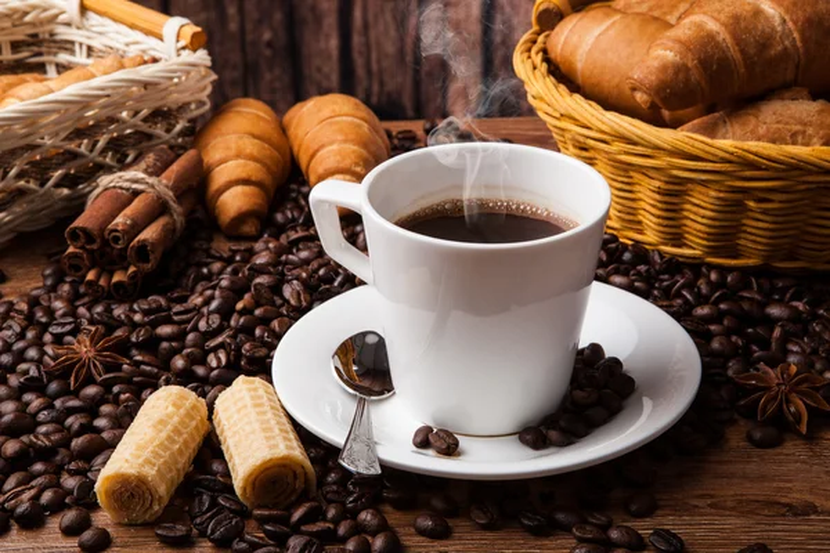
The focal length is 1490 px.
How wide is the croissant at pixel <242, 163> from the gripper's point of view in centimeters? 4.0cm
For my lab report, what is the width of the rolled wafer biscuit at pixel <152, 455> in centimeters? 2.2cm
Across, is the white coffee cup at pixel <473, 292> bigger than 4cm? (yes/no) yes
Actual length of the white saucer at pixel <497, 454>, please. (Unit: centimeters) 13.7cm
